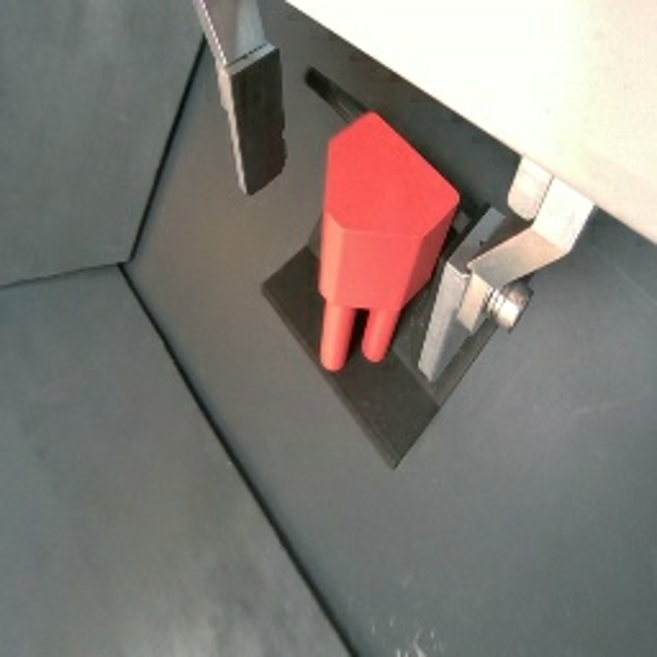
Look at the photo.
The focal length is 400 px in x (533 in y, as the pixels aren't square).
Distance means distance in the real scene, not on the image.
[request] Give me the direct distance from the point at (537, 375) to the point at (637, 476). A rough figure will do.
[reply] 2 in
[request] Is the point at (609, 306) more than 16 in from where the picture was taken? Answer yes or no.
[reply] no
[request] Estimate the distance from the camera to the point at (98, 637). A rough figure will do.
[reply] 11 in
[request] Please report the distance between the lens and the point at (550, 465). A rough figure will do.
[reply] 8 in
